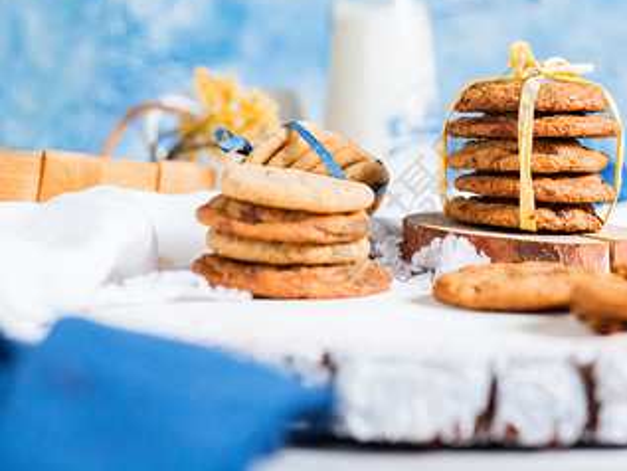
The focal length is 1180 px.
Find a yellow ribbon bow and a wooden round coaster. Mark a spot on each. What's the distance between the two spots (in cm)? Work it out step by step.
Yellow ribbon bow: pixel (527, 121), depth ≈ 51.7 cm
Wooden round coaster: pixel (531, 242), depth ≈ 51.0 cm
Gap in the image plane ≈ 5.2 cm
Depth gap = 51.7 - 51.0 = 0.7 cm
Straight-line distance = sqrt(gap in the image plane^2 + depth gap^2) = sqrt(5.2^2 + 0.7^2) = 5.2 cm
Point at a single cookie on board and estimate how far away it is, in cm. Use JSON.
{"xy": [295, 278], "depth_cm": 46.0}
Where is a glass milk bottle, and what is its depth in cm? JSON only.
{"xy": [382, 34], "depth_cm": 72.5}
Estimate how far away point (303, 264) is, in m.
0.47
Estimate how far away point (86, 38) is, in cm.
96.1
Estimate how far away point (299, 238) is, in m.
0.46
